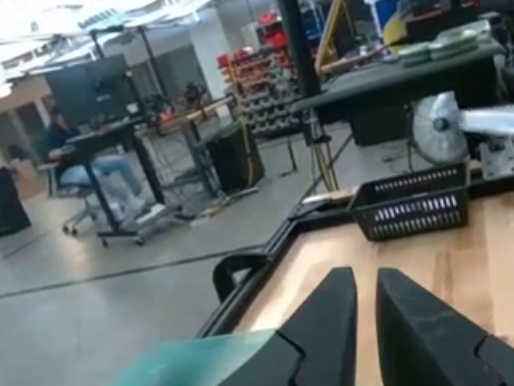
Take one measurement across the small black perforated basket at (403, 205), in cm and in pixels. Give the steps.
Physical span ≈ 13.8 cm
Opposite edges: (353, 214), (466, 193)
Span in pixels = √((466 − 353)² + (214 − 193)²) = 115 px
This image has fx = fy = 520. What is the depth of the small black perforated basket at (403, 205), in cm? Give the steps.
Distance from the camera = focal length × physical span ÷ span in pixels = 520 × 13.8 ÷ 115 = 62.4 cm
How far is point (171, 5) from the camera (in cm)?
502.4
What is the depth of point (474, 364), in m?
0.065
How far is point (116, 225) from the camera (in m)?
4.041
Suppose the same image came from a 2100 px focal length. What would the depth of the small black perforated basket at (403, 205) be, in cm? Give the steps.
Distance from the camera = focal length × physical span ÷ span in pixels = 2100 × 13.8 ÷ 115 = 252.0 cm
